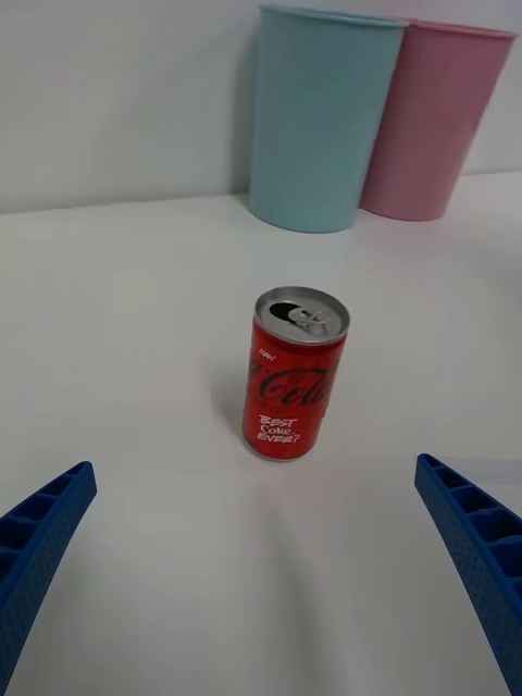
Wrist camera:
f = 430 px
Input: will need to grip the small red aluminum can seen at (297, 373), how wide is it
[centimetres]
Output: Approximately 5.0 centimetres.
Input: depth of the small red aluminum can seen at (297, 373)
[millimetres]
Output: Around 223 millimetres.
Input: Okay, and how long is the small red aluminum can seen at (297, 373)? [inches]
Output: I'd say 4.2 inches.
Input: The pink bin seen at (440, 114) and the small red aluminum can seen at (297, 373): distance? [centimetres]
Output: Roughly 47.5 centimetres.
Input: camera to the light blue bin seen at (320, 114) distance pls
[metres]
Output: It's 0.467 metres away.
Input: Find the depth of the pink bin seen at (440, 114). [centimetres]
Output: About 52.5 centimetres.
